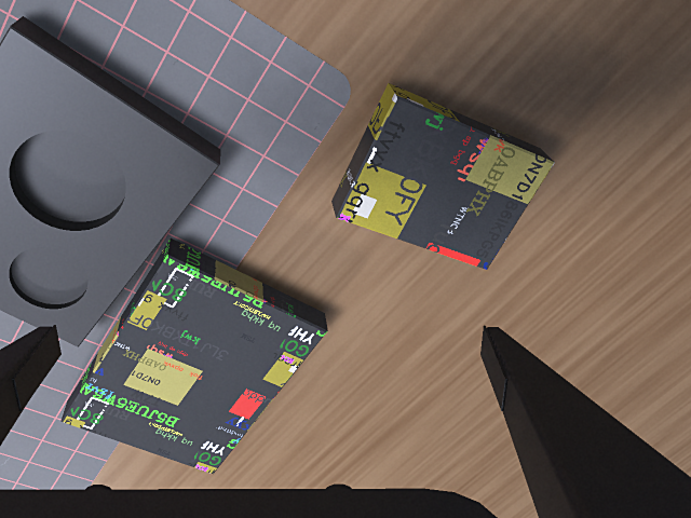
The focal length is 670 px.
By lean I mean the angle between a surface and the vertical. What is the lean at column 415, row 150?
Roughly 90 deg
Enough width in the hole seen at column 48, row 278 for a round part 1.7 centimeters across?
Yes
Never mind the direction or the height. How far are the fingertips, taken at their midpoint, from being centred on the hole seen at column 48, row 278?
Roughly 8.9 centimeters
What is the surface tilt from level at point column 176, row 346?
Roughly 0 deg
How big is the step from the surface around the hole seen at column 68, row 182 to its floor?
Roughly 0.7 centimeters
